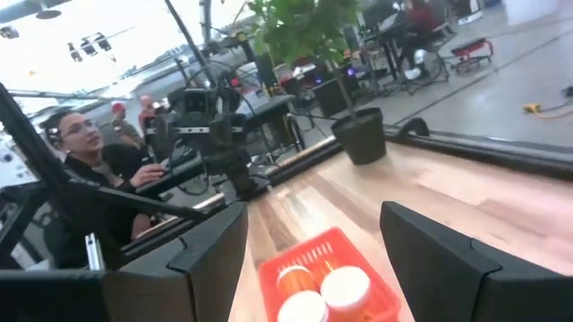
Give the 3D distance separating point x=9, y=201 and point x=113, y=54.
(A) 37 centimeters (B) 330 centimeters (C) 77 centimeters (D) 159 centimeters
B
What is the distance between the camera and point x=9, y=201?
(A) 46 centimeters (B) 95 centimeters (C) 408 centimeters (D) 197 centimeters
B
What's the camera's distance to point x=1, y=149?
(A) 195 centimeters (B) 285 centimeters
B
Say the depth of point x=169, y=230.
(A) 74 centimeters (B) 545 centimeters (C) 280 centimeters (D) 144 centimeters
A
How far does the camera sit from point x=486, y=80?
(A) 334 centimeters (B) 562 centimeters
A
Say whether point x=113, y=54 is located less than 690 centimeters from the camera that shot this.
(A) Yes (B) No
A
